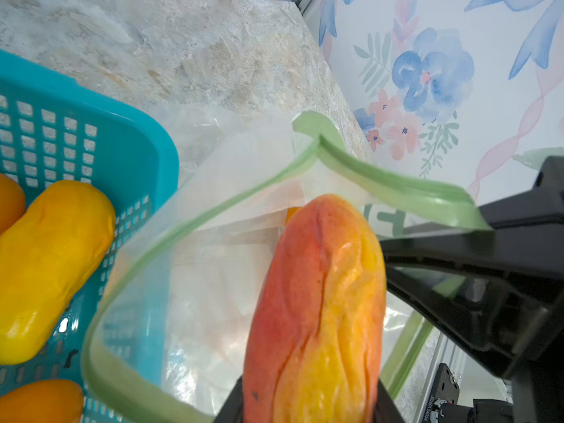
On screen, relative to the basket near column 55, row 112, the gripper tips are lower.
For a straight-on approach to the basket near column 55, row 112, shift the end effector 15.9 cm left and 7.5 cm up.
